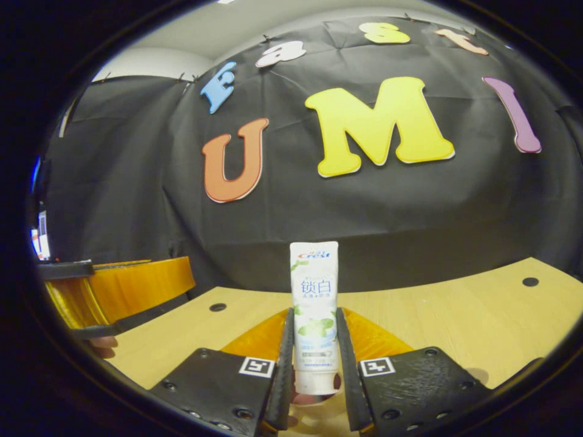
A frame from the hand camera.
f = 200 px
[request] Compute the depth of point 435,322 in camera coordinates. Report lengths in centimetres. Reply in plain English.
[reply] Point 435,322 has a depth from the camera of 23.8 cm.
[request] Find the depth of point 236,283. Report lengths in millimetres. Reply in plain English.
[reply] Point 236,283 appears at a camera distance of 622 mm.
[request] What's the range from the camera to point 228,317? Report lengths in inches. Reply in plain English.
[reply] From the lens, point 228,317 is about 17.1 in away.
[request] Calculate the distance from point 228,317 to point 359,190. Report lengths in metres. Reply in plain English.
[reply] Measured point to point, point 228,317 and point 359,190 are 0.500 m apart.
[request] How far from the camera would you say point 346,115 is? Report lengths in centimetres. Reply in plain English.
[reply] In this image, the depth of point 346,115 is roughly 43.9 cm.
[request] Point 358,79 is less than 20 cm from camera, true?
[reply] no
